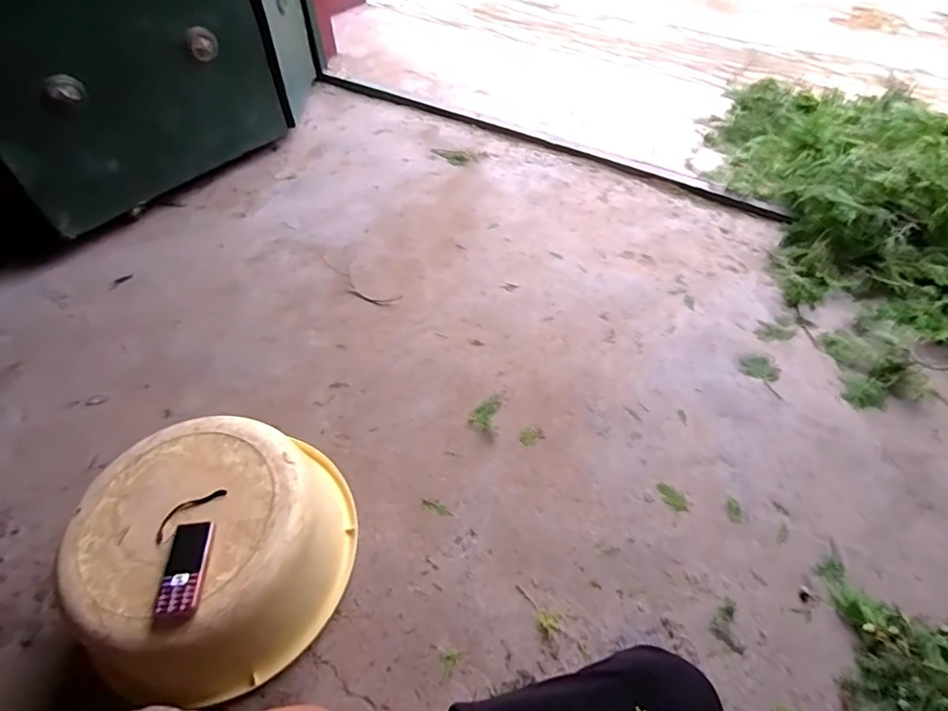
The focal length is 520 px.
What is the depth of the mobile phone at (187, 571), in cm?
72.6
